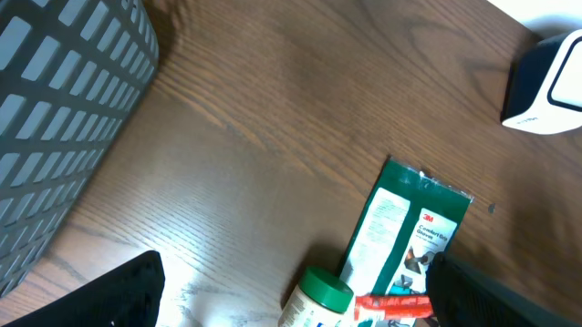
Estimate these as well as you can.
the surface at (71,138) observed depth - 244 mm
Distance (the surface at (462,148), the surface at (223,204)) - 348 mm
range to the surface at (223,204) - 382 mm
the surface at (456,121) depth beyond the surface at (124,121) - 85 mm
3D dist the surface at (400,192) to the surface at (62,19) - 389 mm
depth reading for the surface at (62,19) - 162 mm
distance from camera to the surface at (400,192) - 409 mm
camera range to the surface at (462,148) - 428 mm
